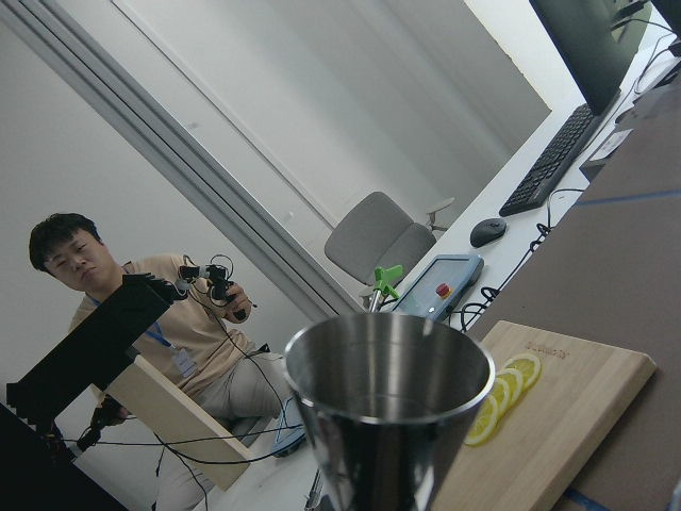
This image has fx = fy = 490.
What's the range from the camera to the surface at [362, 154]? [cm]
In this image, the depth of the surface at [362, 154] is roughly 277.9 cm.
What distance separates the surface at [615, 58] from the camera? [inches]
The camera is separated from the surface at [615, 58] by 37.9 in.
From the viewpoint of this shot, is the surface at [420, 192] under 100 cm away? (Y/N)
N.
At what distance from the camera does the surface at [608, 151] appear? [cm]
From the lens, the surface at [608, 151] is about 93.4 cm away.
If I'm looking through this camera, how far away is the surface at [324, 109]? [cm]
Along the camera's viewing axis, the surface at [324, 109] is 271.7 cm out.
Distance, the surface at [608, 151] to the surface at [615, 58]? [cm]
The real-world distance between the surface at [608, 151] and the surface at [615, 58] is approximately 19.4 cm.
